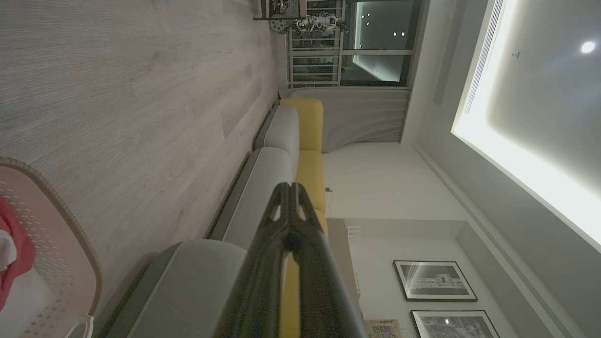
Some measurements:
Operator: Can you measure the spot at (126, 308) to the spot at (74, 324) in cm?
Robot: Roughly 23 centimetres in a straight line.
Operator: The spot at (344, 205) is how far from the camera in cm?
Robot: Somewhere near 269 centimetres.
Operator: Who is nearer to the camera, the spot at (74, 324) or the spot at (264, 11)?
Robot: The spot at (74, 324) is closest.
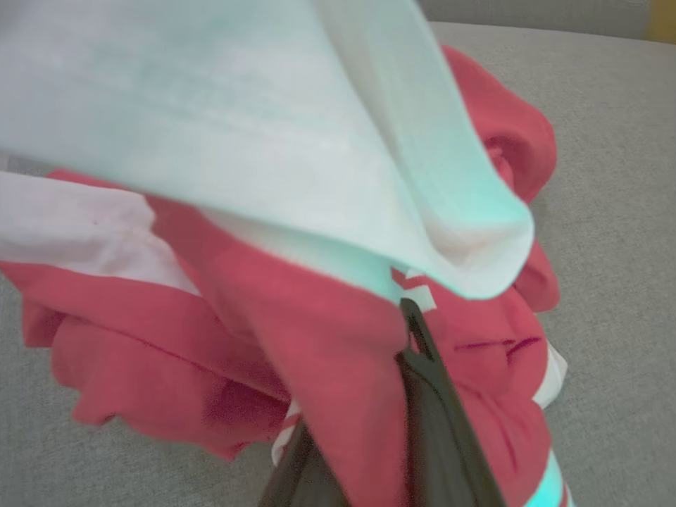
Operator: Can you measure the spot at (637, 367) to the spot at (604, 434) in cm?
Robot: Roughly 5 centimetres in a straight line.
Operator: The spot at (1, 412) is how far from the camera in cm?
Robot: Somewhere near 20 centimetres.
Operator: Who is nearer to the camera, the spot at (637, 367) or the spot at (53, 458)?
Robot: The spot at (53, 458) is closest.
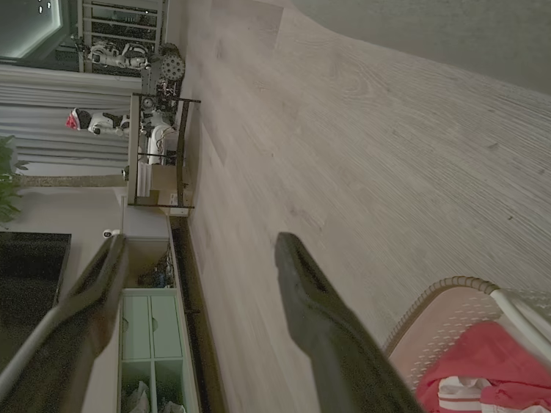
Operator: Can you measure the spot at (150, 200) to the spot at (59, 191) in cm?
Robot: Roughly 120 centimetres in a straight line.
Operator: The spot at (261, 72) is how far from the camera in cm?
Robot: Somewhere near 133 centimetres.
Operator: Who is nearer to the camera, the spot at (150, 200) or the spot at (39, 137)?
Robot: The spot at (150, 200) is closest.
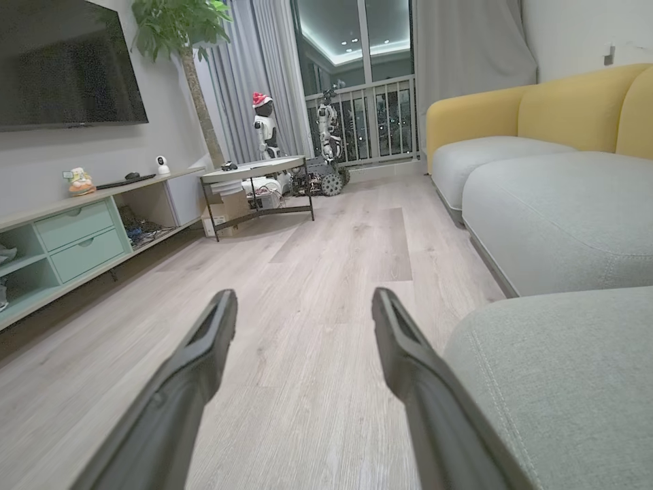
Operator: Can you measure the spot at (552, 199) to the spot at (75, 290) in cm?
Robot: Roughly 228 centimetres in a straight line.
Operator: The spot at (113, 169) is how far from the camera in cm?
Robot: Somewhere near 207 centimetres.
Operator: Who is nearer to the camera, the spot at (443, 130) or the spot at (237, 20)?
Robot: The spot at (443, 130) is closest.
